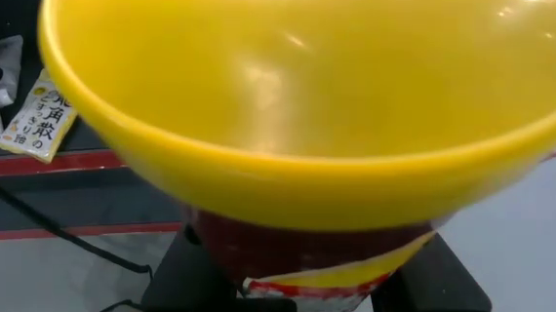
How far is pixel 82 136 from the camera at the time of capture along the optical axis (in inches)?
24.51

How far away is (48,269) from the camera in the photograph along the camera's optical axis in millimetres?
966

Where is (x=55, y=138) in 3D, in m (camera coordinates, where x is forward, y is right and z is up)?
(0.596, -0.424, 0.032)

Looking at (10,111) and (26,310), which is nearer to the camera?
(10,111)

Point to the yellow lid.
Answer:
(300, 93)

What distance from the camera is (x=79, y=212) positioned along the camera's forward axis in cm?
96.0

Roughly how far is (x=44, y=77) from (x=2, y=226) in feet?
1.950

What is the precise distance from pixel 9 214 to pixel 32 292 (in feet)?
0.832

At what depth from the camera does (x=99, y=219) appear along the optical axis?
0.951 m

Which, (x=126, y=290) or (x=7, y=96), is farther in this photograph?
(x=126, y=290)

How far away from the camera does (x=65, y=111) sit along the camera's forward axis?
616mm

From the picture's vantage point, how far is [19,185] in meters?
0.991

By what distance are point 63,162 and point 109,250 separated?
0.479 metres

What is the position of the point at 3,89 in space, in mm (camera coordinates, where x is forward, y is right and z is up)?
(639, -562, 137)

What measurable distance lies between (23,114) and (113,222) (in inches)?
17.11

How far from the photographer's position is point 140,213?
3.129 feet

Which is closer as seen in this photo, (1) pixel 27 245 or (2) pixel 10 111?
(2) pixel 10 111

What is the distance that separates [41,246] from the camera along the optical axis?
0.995 m
